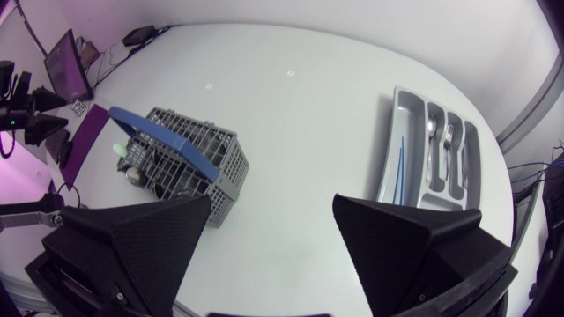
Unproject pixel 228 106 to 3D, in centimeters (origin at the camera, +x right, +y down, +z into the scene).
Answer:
(-11.4, -10.5, 49.2)

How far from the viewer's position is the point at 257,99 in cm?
49.4

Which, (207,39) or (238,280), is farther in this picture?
(207,39)

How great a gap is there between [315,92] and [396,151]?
0.794ft

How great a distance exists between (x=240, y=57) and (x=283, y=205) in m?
0.475

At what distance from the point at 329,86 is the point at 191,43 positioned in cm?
58.7

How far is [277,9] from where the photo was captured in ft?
2.030

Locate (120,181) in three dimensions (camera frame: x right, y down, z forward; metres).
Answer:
(-0.419, 0.092, 0.424)

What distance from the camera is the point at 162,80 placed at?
23.51 inches

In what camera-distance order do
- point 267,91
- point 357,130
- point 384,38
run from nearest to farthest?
point 357,130
point 267,91
point 384,38

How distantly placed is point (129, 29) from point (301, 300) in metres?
1.655

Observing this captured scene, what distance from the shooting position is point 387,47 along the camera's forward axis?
56.2 centimetres

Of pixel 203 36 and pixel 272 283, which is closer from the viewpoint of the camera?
pixel 272 283

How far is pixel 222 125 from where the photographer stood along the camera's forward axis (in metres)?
0.466

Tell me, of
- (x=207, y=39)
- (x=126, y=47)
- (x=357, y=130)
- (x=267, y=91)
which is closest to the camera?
(x=357, y=130)

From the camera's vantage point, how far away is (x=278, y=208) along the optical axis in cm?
36.1

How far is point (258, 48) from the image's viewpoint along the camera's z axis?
60.2 centimetres

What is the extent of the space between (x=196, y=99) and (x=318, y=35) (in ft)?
1.528

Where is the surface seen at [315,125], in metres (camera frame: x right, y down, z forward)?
(0.093, -0.051, 0.437)

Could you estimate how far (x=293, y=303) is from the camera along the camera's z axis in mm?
271

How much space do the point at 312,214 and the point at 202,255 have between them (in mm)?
225

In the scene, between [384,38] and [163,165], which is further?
[384,38]

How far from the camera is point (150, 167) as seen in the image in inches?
11.60
